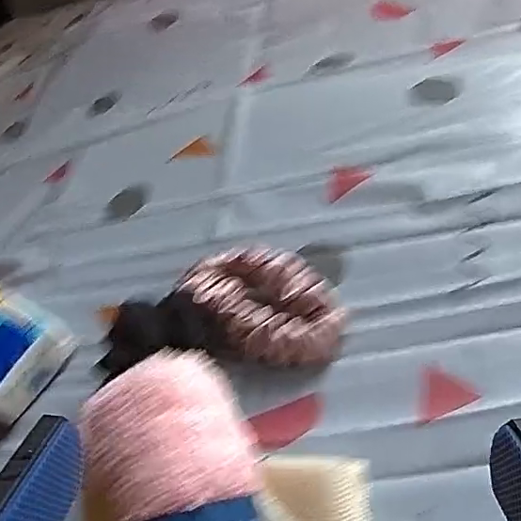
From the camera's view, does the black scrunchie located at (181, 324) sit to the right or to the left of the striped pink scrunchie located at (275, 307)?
left
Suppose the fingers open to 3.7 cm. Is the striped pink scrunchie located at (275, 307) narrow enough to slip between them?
no
